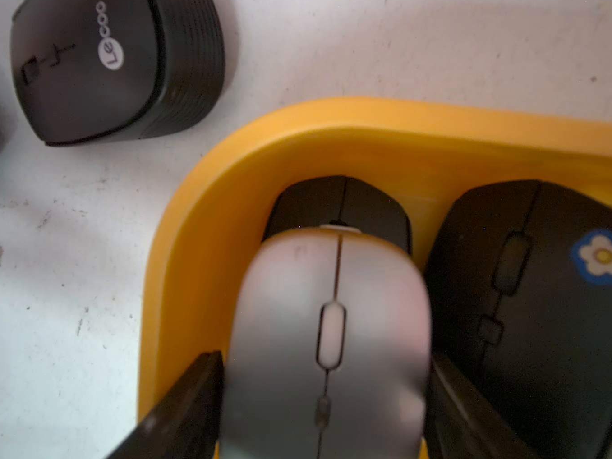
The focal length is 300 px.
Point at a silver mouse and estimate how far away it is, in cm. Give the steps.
Location: (331, 337)
Edges: (230, 344), (429, 361)
Apparent size = √((429 - 230)² + (361 - 344)²) = 200 px
Real size ≈ 5.2 cm
Distance from the camera = focal length · real size / apparent size = 300 · 5.2 / 200 = 7.8 cm
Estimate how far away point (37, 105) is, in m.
0.13
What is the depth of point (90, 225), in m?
0.15
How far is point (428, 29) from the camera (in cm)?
11.8
